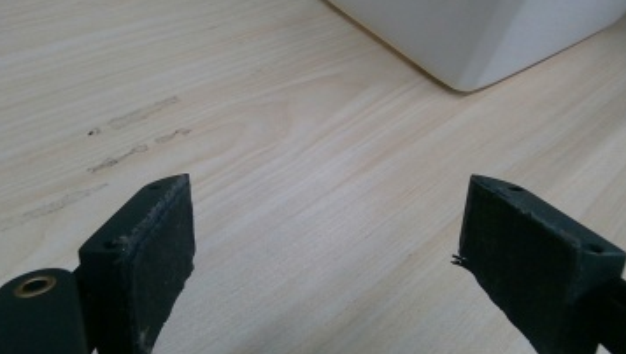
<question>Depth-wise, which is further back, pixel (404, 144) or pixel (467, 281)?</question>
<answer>Pixel (404, 144)</answer>
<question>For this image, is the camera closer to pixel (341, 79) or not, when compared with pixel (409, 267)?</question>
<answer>No</answer>
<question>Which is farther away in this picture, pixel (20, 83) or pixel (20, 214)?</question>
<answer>Pixel (20, 83)</answer>
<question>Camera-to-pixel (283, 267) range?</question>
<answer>Approx. 0.162m</answer>
